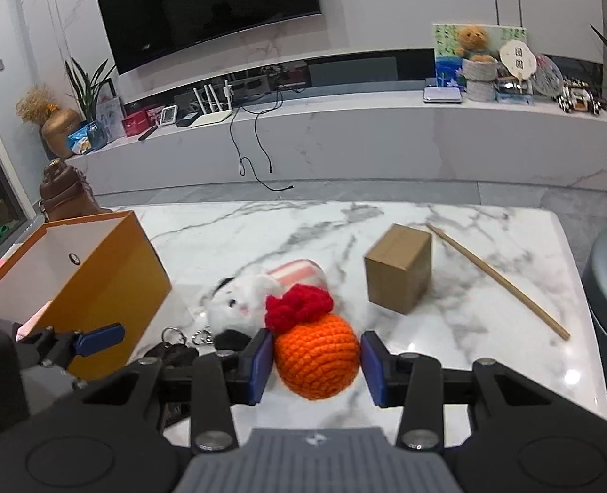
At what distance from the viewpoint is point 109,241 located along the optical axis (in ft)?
1.086

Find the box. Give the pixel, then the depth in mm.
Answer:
(103, 277), 320 mm

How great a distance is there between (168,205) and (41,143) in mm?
2507

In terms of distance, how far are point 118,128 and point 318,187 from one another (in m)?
1.413

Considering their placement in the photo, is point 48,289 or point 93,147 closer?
point 48,289

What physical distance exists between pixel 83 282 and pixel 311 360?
27.7 cm

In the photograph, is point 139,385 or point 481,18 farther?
point 481,18

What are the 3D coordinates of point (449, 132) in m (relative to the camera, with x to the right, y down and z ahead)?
(0.533, -0.425, 1.178)

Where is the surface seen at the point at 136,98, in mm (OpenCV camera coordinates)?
(-1019, -899, 1839)

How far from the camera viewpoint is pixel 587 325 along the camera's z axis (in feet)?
0.818

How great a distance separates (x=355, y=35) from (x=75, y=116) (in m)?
1.961

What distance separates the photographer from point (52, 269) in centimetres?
44.3

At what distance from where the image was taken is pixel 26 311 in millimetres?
389

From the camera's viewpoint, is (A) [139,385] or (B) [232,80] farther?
(B) [232,80]

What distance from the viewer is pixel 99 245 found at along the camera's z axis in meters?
0.317

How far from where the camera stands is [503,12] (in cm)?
99.6

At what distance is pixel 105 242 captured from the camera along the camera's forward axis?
1.068 ft

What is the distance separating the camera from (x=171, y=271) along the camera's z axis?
0.462 meters
